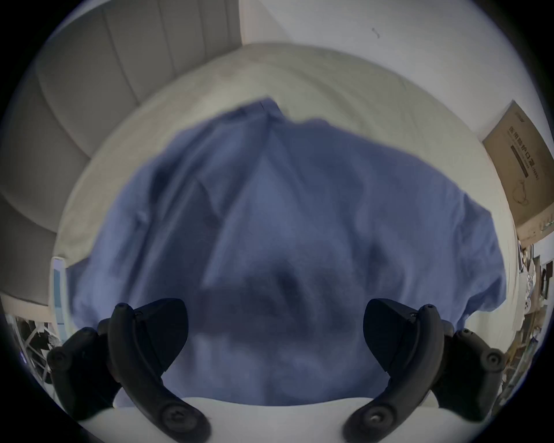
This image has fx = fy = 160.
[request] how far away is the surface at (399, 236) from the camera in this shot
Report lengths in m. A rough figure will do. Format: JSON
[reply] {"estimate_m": 0.12}
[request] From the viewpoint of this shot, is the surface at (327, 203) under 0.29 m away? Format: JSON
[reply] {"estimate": true}
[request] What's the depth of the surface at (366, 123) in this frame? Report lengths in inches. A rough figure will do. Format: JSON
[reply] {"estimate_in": 7}
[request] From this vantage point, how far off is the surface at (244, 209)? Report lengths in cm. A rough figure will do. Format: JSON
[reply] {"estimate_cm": 13}
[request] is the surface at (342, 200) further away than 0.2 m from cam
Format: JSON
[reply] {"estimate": false}
